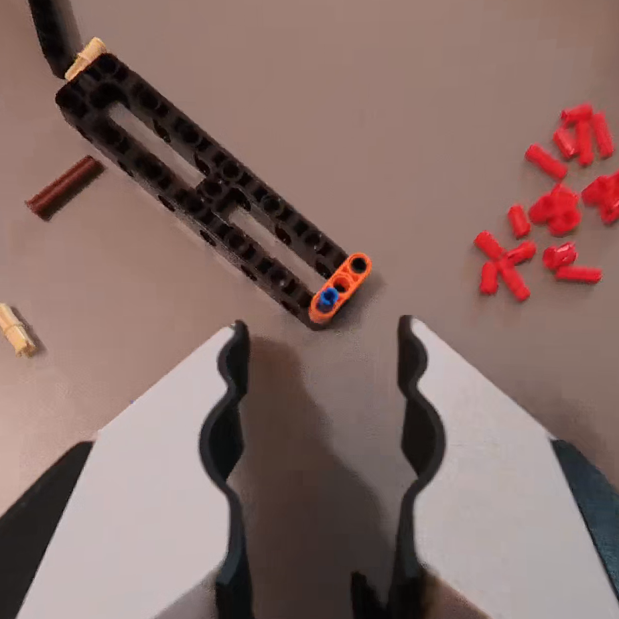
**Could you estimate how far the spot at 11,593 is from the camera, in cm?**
approx. 6.4 cm

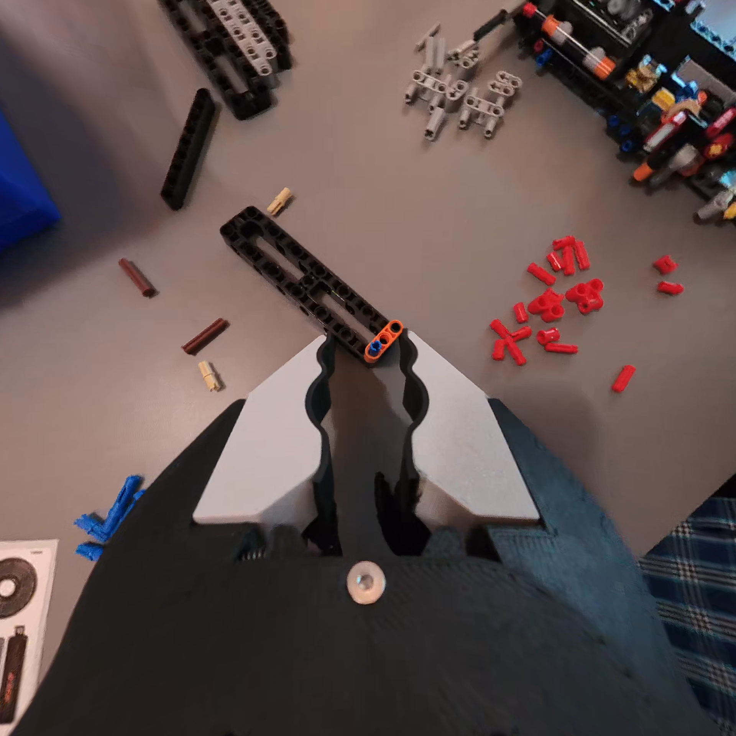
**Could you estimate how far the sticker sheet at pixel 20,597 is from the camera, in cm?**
approx. 13.4 cm

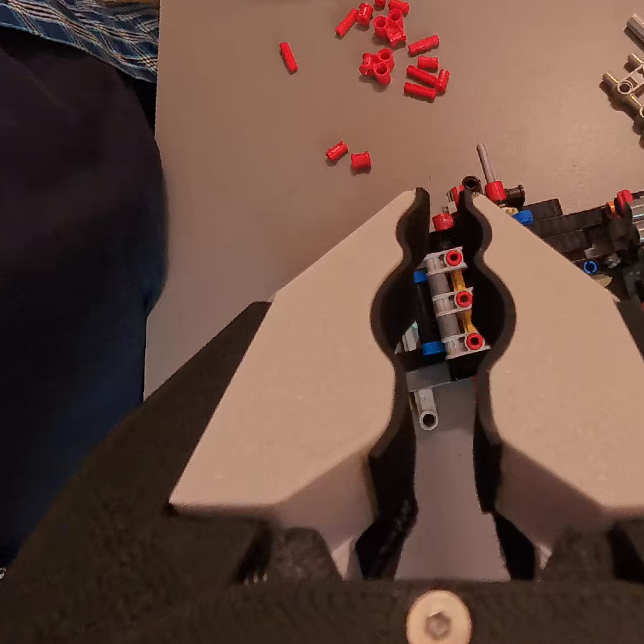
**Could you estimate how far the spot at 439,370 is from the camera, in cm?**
approx. 22.0 cm

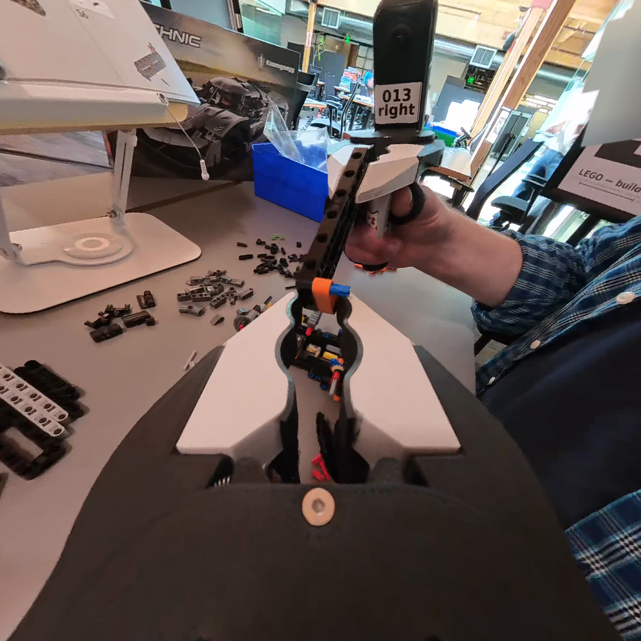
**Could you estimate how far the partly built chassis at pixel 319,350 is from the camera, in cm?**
approx. 30.1 cm

